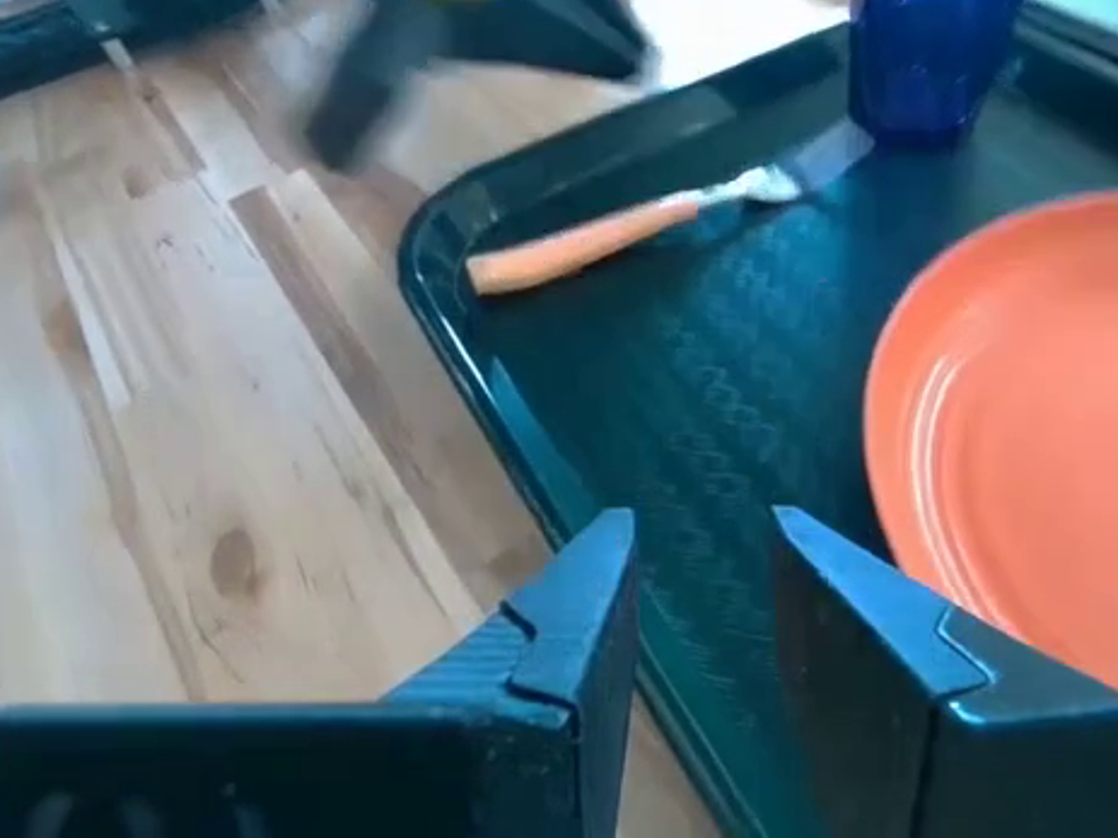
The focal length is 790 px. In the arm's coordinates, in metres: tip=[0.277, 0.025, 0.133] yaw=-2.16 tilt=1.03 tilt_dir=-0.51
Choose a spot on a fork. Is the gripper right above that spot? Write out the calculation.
Fork: at (600, 235)
Going straight down, the gripper lands at: (736, 778)
Offset right in the picture: about -0.044 m
Offset up in the picture: about 0.228 m
Picture right, in the arm's axes = (cos(yaw), sin(yaw)) = (cos(-2.16), sin(-2.16)) = (-0.556, -0.831)
Picture up, in the arm's axes = (-sin(yaw), cos(yaw)) = (0.831, -0.556)
Move = offset right * picture right + offset up * picture up = -0.044 * (-0.556, -0.831) + 0.228 * (0.831, -0.556) = (0.214, -0.090) m
New position = tip + move = (0.277, 0.025) + (0.214, -0.090) = (0.491, -0.065) m
Distance to move = sqrt(0.214^2 + (-0.090)^2) = 0.232 m
Lined up (within 0.02 m)? 0.232 >= 0.02, so no
